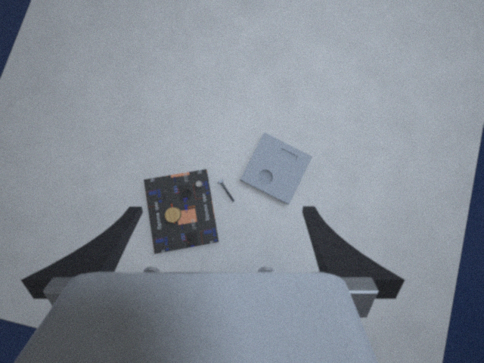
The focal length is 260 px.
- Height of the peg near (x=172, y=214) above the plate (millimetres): 16
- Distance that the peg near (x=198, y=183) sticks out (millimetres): 17
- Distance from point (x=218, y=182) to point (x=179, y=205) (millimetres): 72
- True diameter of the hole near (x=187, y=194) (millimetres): 16
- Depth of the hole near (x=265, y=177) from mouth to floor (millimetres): 9
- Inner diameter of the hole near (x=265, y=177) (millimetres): 24
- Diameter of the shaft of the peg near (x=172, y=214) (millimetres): 22
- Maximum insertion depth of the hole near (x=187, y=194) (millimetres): 7
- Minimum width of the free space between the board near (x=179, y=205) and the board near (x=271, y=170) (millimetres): 51
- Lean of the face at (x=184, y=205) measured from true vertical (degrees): 90
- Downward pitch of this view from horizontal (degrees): 84
